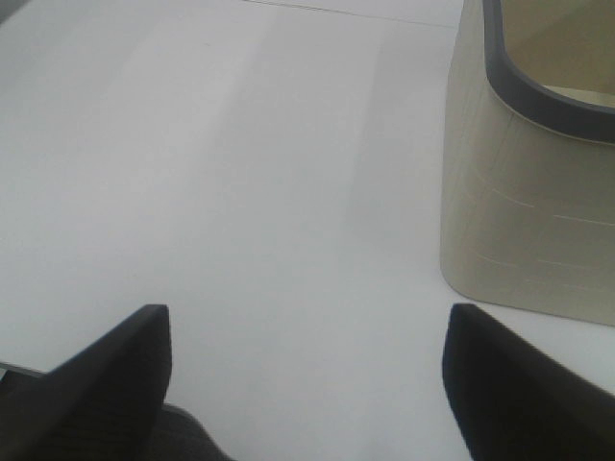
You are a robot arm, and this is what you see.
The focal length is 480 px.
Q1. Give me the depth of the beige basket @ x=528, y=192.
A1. 27.8 cm

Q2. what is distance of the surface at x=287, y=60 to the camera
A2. 59.4 cm

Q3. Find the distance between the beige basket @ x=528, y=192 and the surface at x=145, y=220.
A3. 31.5 cm

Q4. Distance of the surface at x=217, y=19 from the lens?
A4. 64.6 cm

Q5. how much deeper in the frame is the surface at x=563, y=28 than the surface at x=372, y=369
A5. 15.7 cm

